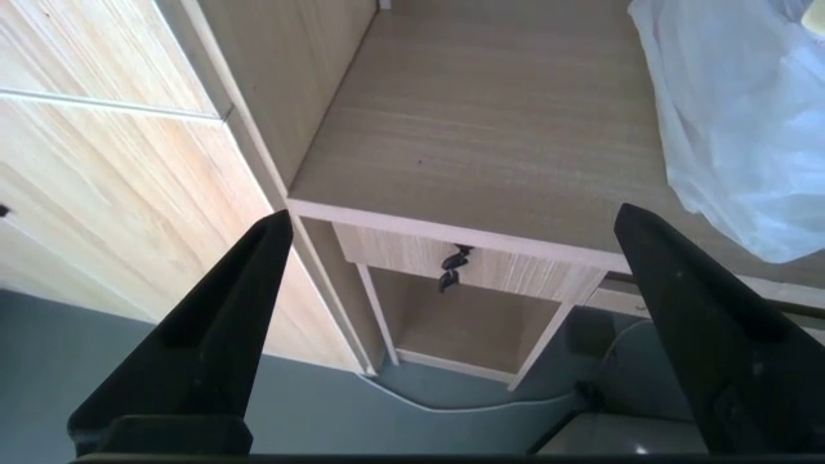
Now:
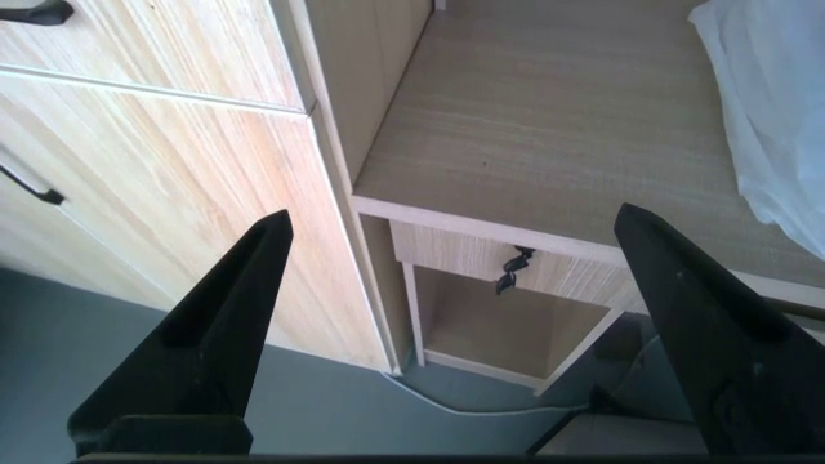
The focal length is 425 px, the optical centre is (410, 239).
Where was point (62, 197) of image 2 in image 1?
[7, 209]
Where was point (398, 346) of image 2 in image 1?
[369, 346]
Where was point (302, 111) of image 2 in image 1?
[216, 117]
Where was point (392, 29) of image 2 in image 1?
[326, 30]
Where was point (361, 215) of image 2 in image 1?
[302, 218]
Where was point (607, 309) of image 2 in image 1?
[558, 304]
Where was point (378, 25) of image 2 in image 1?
[306, 27]
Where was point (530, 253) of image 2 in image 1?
[467, 250]
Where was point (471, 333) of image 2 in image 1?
[442, 330]
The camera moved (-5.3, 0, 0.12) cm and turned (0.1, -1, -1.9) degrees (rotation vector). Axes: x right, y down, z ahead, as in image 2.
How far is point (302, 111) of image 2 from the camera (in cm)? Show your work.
Match in image 1: (216, 117)
Lens distortion: small
Corrected for the turn = (216, 117) rotated by (-0.1, 1, 1.9) degrees = (229, 113)
Shift in x = 229 - 302 = -73 px
Pixels from centre = 229 - 410 = -181 px
Depth = (focal length * move right - pixels from centre * move ahead) / shift = (425 * (-5.3) - (-181) * 0.12) / (-73) = (-2252.5 - (-21.72)) / (-73) = -2230.78 / (-73) = 30.6 cm
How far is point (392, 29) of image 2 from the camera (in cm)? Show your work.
Match in image 1: (326, 30)
Lens distortion: small
Corrected for the turn = (326, 30) rotated by (-0.1, 1, 1.9) degrees = (341, 29)
Shift in x = 341 - 392 = -51 px
Pixels from centre = 341 - 410 = -69 px
Depth = (focal length * move right - pixels from centre * move ahead) / shift = (425 * (-5.3) - (-69) * 0.12) / (-51) = (-2252.5 - (-8.28)) / (-51) = -2244.22 / (-51) = 44.0 cm
